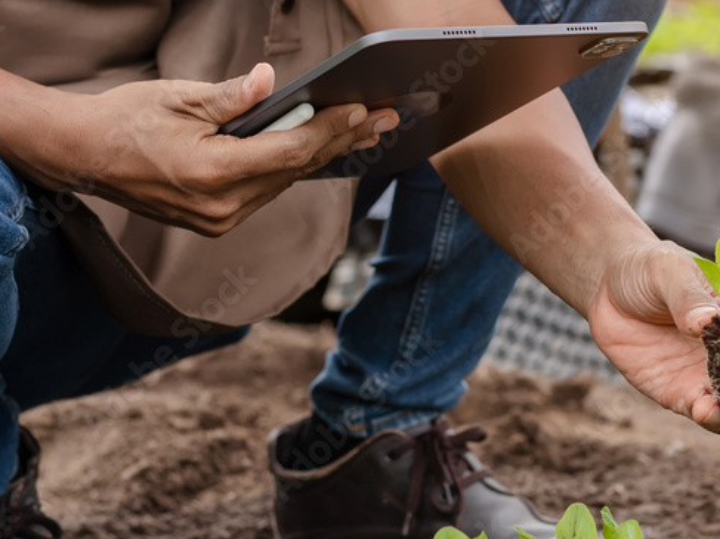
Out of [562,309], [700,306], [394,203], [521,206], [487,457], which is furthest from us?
[562,309]

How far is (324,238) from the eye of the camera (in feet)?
5.05

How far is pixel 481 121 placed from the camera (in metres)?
1.35

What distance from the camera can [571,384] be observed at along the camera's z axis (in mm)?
2673

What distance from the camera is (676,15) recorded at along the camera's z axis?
616cm

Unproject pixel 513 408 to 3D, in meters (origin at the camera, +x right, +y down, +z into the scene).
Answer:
(0.34, 0.31, 2.49)

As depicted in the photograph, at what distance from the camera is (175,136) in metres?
1.17

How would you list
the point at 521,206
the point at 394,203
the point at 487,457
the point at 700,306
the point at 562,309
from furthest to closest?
1. the point at 562,309
2. the point at 487,457
3. the point at 394,203
4. the point at 521,206
5. the point at 700,306

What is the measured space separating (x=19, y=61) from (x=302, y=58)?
0.35 meters

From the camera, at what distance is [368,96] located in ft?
3.83

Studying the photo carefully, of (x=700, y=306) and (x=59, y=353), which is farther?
(x=59, y=353)

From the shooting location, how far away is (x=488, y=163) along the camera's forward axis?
1.40 metres

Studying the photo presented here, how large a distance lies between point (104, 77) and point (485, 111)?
0.51 m

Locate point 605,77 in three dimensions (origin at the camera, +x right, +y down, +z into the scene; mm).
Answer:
(358, -282, 1643)

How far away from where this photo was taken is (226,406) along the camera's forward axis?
253 cm

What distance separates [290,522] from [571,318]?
1.54 metres

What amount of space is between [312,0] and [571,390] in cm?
139

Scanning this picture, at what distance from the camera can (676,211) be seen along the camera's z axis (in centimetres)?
306

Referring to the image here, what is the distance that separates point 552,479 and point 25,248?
1.08m

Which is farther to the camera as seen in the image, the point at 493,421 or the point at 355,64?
the point at 493,421

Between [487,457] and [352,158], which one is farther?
[487,457]

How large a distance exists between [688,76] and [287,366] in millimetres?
1441

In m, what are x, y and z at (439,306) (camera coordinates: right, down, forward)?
(0.12, 0.06, 1.72)
